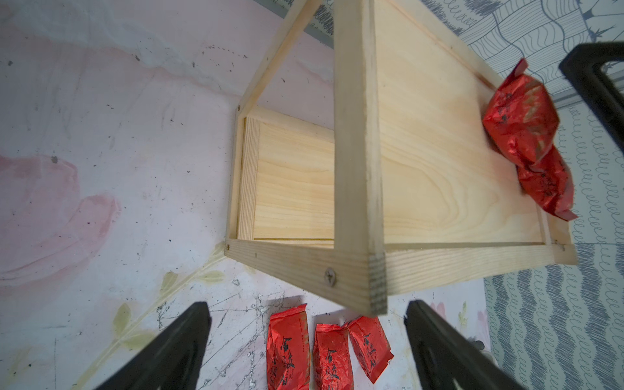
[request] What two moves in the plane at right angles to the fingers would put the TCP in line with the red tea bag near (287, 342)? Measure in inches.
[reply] left 1.0 inches, down 7.4 inches
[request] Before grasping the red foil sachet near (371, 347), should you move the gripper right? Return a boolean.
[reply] true
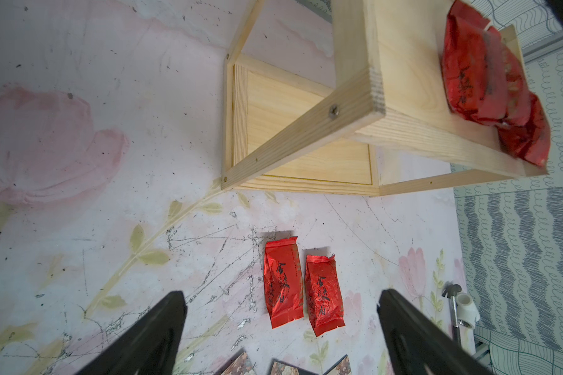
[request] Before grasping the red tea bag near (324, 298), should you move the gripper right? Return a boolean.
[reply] true
